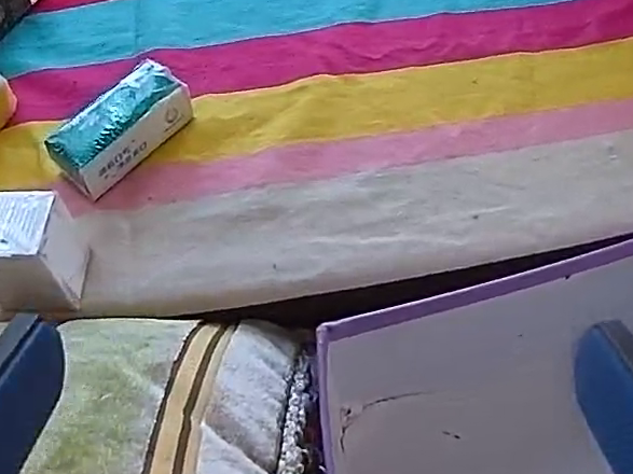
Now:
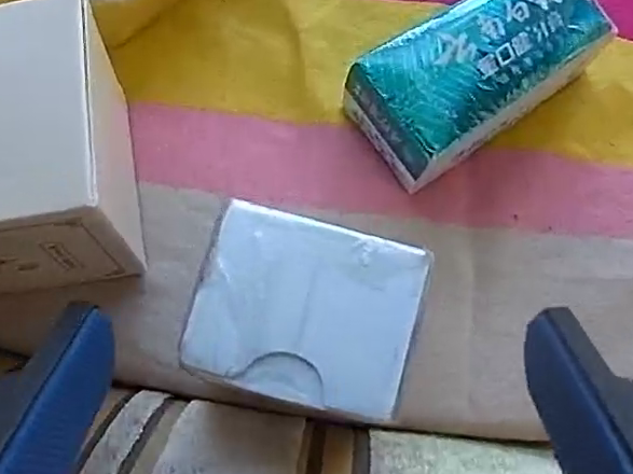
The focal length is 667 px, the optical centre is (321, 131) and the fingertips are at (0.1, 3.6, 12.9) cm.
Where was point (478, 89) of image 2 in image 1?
[103, 136]
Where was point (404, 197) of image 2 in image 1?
[90, 203]
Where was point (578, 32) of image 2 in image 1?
[158, 95]
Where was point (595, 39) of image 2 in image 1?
[168, 95]
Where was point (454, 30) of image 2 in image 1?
[91, 113]
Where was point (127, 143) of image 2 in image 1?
out of view
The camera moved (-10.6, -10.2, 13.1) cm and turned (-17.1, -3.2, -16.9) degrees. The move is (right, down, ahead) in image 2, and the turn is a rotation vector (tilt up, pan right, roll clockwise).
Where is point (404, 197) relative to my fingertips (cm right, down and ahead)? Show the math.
In image 1: (90, 203)
Lens distortion: too large to triangulate
Estimated depth ≈ 16.9 cm
Right of the camera = (x − centre x) × depth ÷ focal length = (404 − 321) × 16.9 ÷ 667 = 2.1 cm
Down from the camera = (y − centre y) × depth ÷ focal length = (197 − 131) × 16.9 ÷ 667 = 1.7 cm
Offset = (right, down, depth) − fingertips = (2.1, 1.7, 16.9) − (0.1, 3.6, 12.9) = (2.0, -1.9, 4.0) cm
Between the fingers? no
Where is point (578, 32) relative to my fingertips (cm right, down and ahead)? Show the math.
In image 1: (158, 95)
Lens distortion: noticeable, but triangulation still works here
Corrected for the turn = (158, 95) rotated by (17.1, 3.2, 16.9) degrees = (235, -154)
Shift in x = 235 − 578 = -343 px
Pixels from centre = 235 − 321 = -86 px
Depth = (focal length × move right − pixels from centre × move ahead) ÷ shift = (667 × (-10.6) − (-86) × 13.1) ÷ (-343) = (-7070.2 − (-1126.6)) ÷ (-343) = -5943.6 ÷ (-343) = 17.3 cm
Right of the camera ≈ 7.1 cm
Down from the camera ≈ -2.7 cm
Offset = (right, down, depth) − fingertips = (7.1, -2.7, 17.3) − (0.1, 3.6, 12.9) = (7.0, -6.3, 4.4) cm
Between the fingers? no
